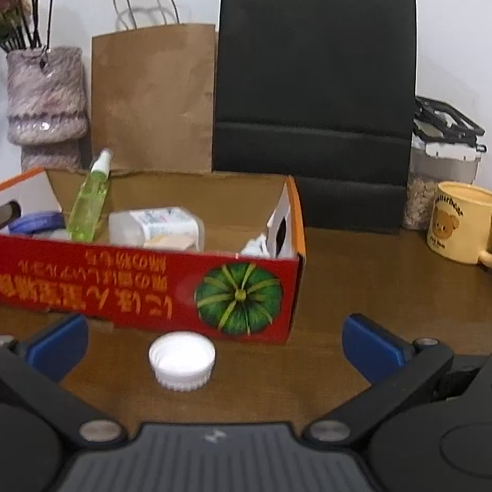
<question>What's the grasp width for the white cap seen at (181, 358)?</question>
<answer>about 3.9 cm</answer>
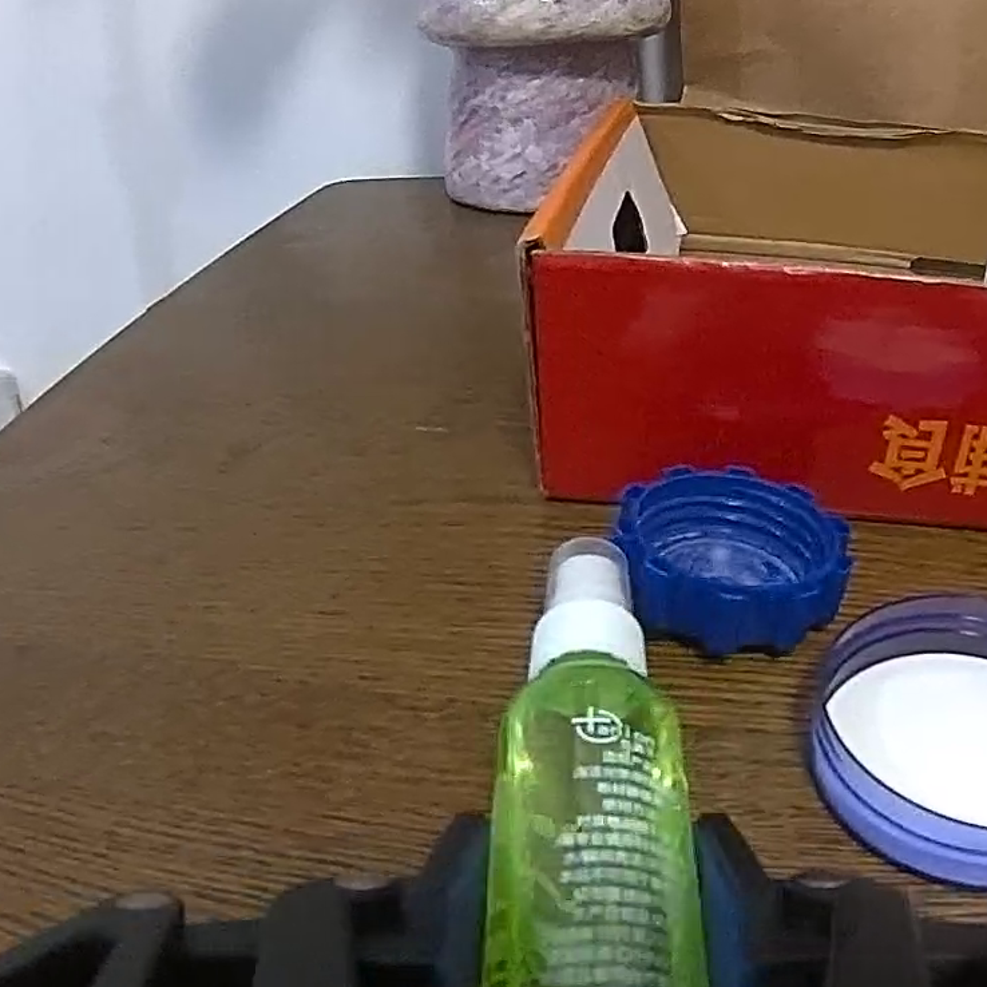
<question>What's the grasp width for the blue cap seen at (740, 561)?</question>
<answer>about 4.9 cm</answer>
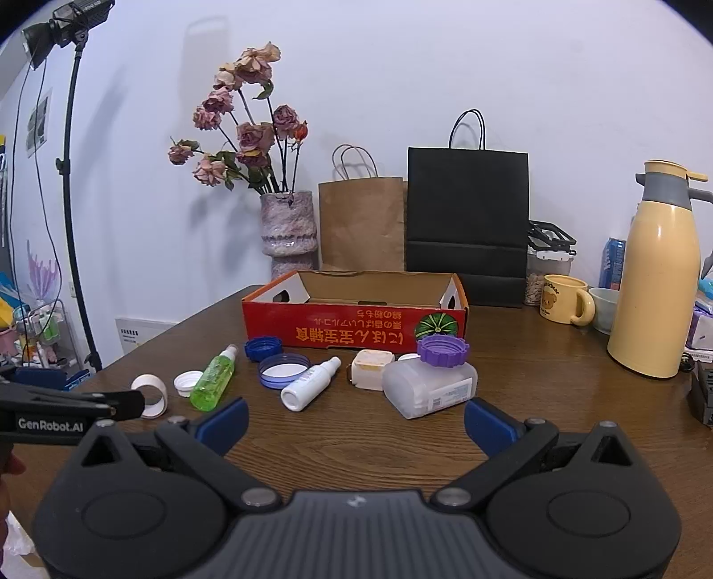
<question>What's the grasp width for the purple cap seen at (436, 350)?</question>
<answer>about 5.1 cm</answer>
